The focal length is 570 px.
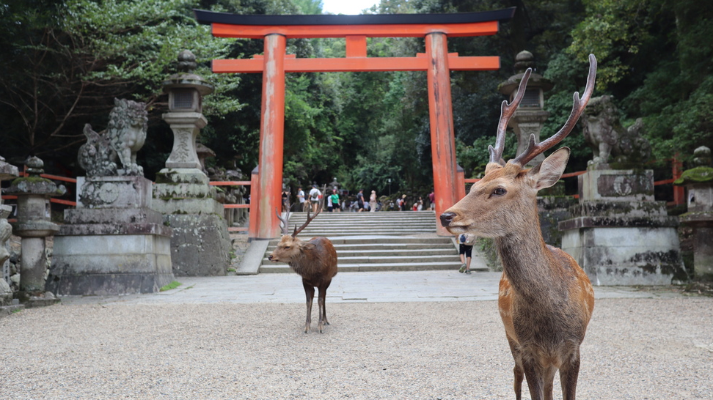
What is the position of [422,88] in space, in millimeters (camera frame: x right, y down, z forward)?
(2673, -4552, 23116)

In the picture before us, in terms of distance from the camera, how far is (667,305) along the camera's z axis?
6.78 m

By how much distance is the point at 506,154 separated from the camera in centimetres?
1778

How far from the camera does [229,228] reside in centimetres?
1376

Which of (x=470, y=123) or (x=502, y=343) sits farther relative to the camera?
(x=470, y=123)

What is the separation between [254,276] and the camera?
11.0m

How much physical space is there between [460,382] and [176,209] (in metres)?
8.63

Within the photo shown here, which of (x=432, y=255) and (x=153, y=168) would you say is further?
(x=153, y=168)

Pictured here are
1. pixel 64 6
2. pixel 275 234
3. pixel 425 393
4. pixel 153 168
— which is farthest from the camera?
pixel 153 168

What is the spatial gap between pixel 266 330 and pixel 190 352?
1064mm

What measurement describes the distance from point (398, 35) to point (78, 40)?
831 cm

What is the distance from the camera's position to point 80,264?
340 inches

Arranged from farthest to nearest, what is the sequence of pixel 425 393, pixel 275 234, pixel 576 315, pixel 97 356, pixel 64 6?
pixel 275 234
pixel 64 6
pixel 97 356
pixel 425 393
pixel 576 315

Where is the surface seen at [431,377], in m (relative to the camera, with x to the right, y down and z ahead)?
(0.51, 1.21, 3.85)

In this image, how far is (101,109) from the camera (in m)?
16.2

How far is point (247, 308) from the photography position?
23.1ft

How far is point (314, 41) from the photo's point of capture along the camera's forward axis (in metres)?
31.6

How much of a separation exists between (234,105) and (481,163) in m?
7.76

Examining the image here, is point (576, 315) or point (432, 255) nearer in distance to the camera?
point (576, 315)

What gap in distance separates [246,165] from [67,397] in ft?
69.2

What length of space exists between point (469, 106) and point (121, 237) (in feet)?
48.9

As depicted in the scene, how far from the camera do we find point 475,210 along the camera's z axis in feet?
7.67

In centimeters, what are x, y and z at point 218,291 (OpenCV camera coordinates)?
(-215, 142, 885)
